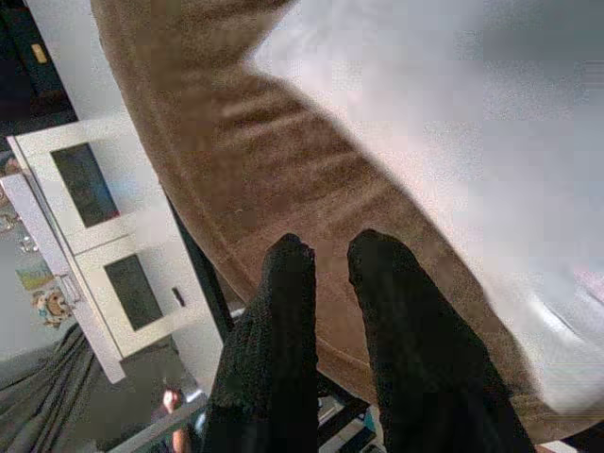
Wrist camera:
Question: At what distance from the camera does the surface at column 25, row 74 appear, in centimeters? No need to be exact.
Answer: 103 centimeters from the camera.

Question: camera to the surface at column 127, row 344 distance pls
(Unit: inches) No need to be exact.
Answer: Roughly 45 inches from the viewpoint.

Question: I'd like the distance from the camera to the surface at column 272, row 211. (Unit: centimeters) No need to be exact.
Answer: Its depth is about 39 centimeters.

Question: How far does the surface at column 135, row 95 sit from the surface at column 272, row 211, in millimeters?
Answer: Best guess: 181 millimeters.

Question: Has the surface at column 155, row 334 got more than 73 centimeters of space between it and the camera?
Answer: Yes

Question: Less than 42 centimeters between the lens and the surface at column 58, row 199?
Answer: No

